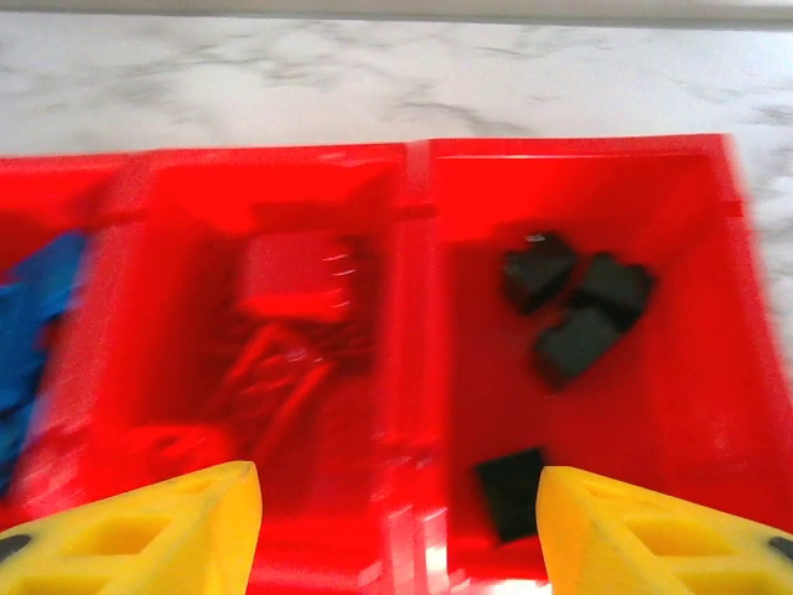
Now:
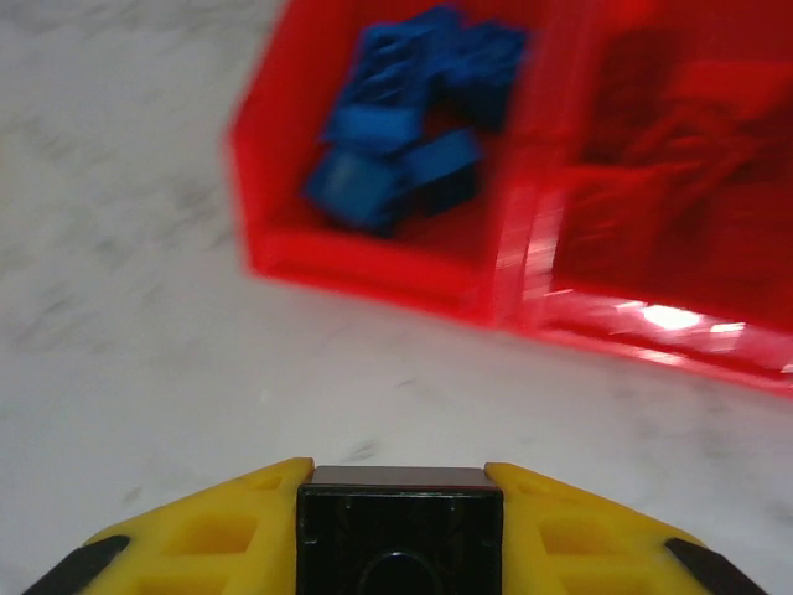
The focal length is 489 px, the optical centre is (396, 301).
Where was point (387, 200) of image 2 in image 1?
out of view
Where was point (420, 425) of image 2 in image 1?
out of view
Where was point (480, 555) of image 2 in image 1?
moved
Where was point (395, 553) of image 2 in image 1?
moved
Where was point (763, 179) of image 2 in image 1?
[368, 368]
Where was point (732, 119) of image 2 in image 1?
[318, 327]
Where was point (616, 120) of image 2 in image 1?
[231, 333]
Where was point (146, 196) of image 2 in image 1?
out of view
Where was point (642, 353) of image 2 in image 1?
out of view
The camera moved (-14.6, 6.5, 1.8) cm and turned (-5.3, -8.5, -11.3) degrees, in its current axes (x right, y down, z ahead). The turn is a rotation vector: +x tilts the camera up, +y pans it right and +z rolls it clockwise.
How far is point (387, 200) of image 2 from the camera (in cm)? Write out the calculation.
In image 1: out of view, so can't triangulate
Estimated depth ≈ 22.4 cm
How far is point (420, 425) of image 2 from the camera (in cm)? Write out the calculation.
In image 1: out of view, so can't triangulate
Estimated depth ≈ 22.2 cm
